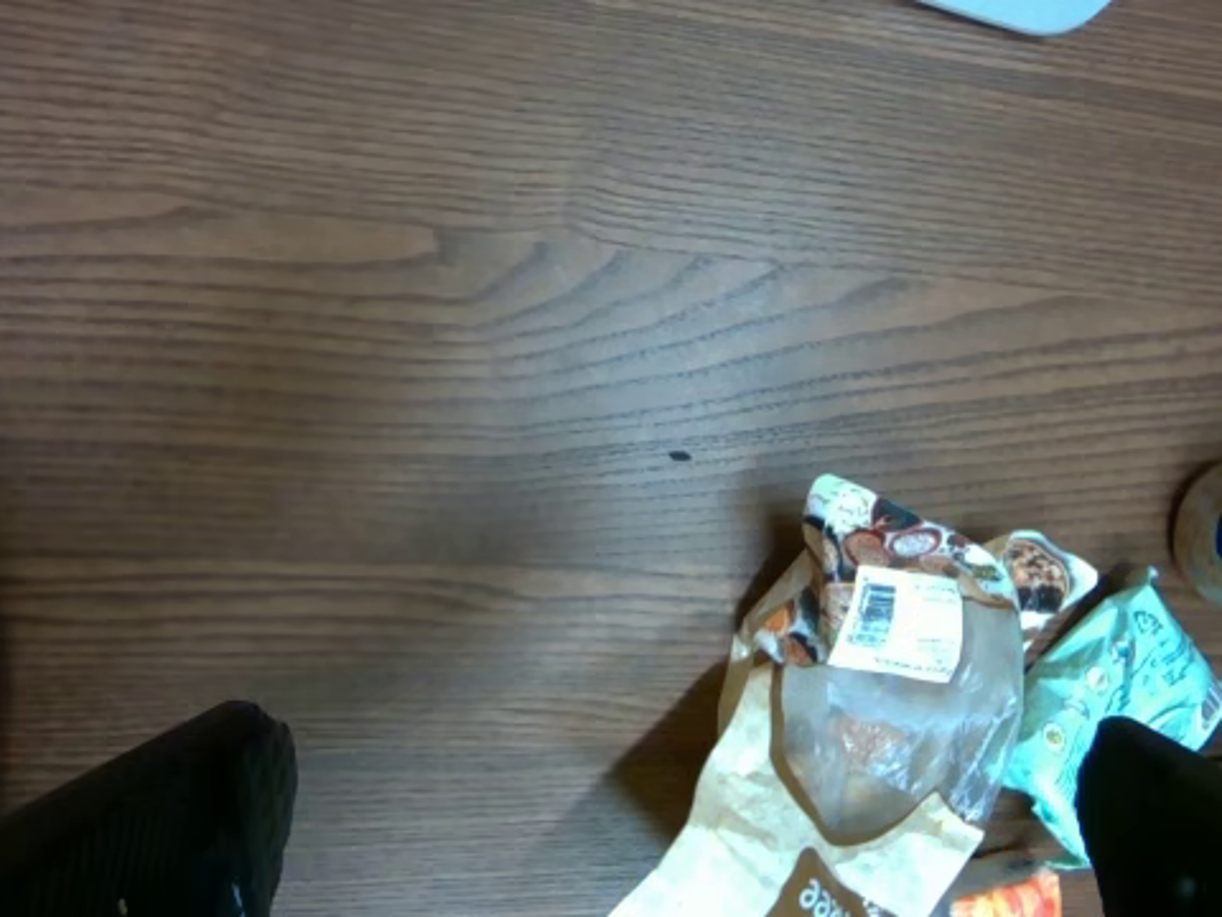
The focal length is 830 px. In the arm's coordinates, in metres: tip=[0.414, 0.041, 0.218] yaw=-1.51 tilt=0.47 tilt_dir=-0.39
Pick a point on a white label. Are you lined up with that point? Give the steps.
White label: at (899, 635)
Going straight down, the gripper lands at: (545, 527)
Error right in the picture ≈ 0.120 m
Error up in the picture ≈ -0.033 m
Picture right, in the arm's axes = (cos(yaw), sin(yaw)) = (cos(-1.51), sin(-1.51)) = (0.061, -0.998)
Picture up, in the arm's axes = (-sin(yaw), cos(yaw)) = (0.998, 0.061)
Move = error right × picture right + error up × picture up = 0.120 × (0.061, -0.998) + (-0.033) × (0.998, 0.061) = (-0.026, -0.122) m
Target = tip + move = (0.414, 0.041) + (-0.026, -0.122) = (0.388, -0.081) m
Distance to move = √((-0.026)² + (-0.122)²) = 0.125 m
Lined up (within 0.02 m)? 0.125 ≥ 0.02, so no
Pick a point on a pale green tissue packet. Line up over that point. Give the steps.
Pale green tissue packet: at (1126, 666)
Going straight down, the gripper lands at: (545, 527)
Error right in the picture ≈ 0.242 m
Error up in the picture ≈ -0.060 m
Picture right, in the arm's axes = (cos(yaw), sin(yaw)) = (cos(-1.51), sin(-1.51)) = (0.061, -0.998)
Picture up, in the arm's axes = (-sin(yaw), cos(yaw)) = (0.998, 0.061)
Move = error right × picture right + error up × picture up = 0.242 × (0.061, -0.998) + (-0.060) × (0.998, 0.061) = (-0.045, -0.245) m
Target = tip + move = (0.414, 0.041) + (-0.045, -0.245) = (0.369, -0.204) m
Distance to move = √((-0.045)² + (-0.245)²) = 0.249 m
Lined up before the move (within 0.02 m)? 0.249 ≥ 0.02, so no
